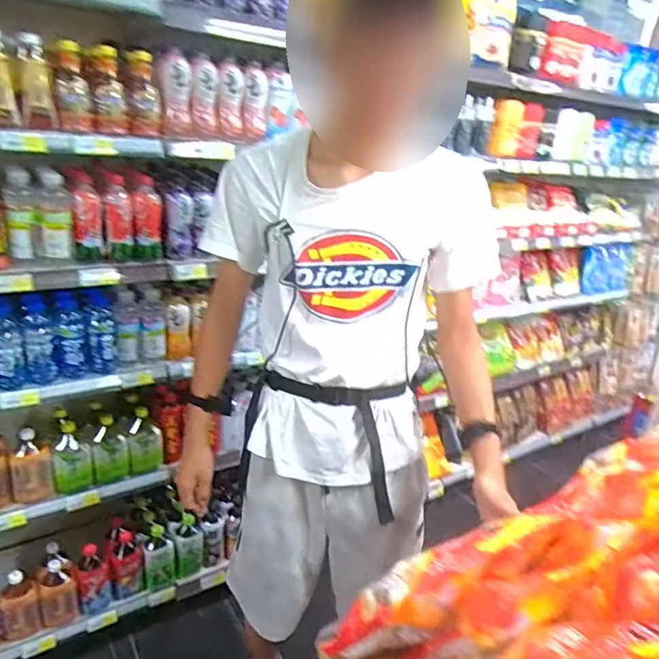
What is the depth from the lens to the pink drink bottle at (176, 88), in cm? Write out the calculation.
Opposite edges: (175, 49), (175, 136)
Physical size across the view: about 21.7 cm
Size in the image = 136 - 49 = 87 px
Focal length: about 530 px
Depth = focal length * physical size / size in the image = 530 * 21.7 / 87 = 132.2 cm
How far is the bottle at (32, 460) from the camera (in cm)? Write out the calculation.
Opposite edges: (25, 426), (33, 503)
Physical size across the view: about 20.8 cm
Size in the image = sqrt((33 - 25)^2 + (503 - 426)^2) = 77 px
Depth = focal length * physical size / size in the image = 530 * 20.8 / 77 = 143.2 cm
